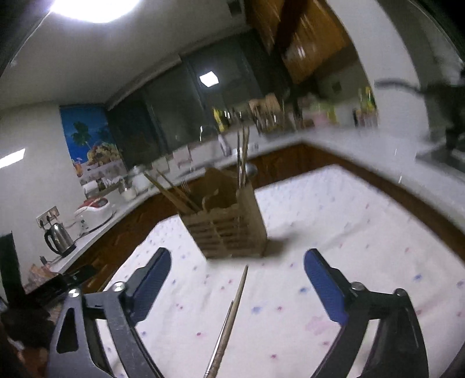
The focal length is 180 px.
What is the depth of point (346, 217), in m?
0.320
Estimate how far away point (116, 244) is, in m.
1.040
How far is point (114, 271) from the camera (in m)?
0.933
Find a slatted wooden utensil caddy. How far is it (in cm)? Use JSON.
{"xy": [234, 230], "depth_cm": 32.4}
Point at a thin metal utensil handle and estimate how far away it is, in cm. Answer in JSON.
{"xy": [228, 314], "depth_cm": 23.1}
